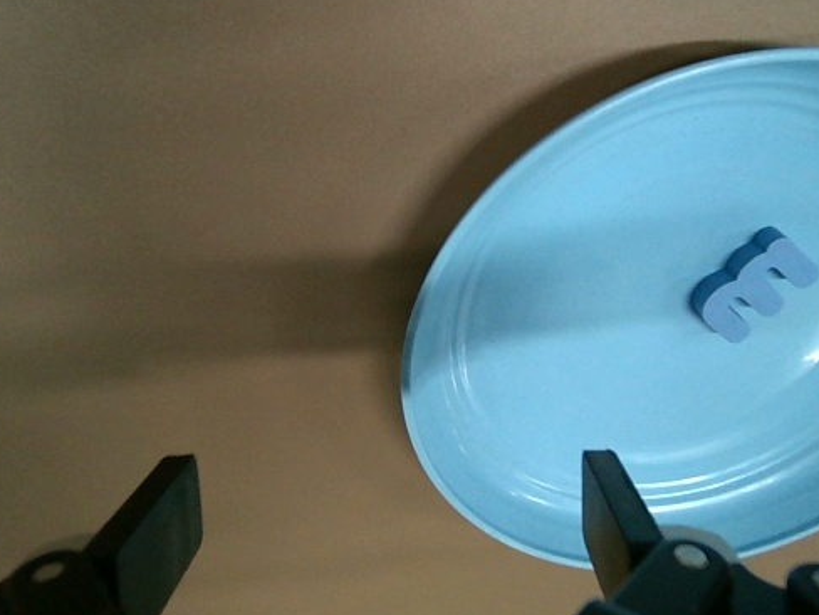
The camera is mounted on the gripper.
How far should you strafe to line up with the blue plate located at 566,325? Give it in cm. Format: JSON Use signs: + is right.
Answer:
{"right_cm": 5.4}
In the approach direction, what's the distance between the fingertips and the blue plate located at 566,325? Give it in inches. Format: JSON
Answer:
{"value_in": 2.0}
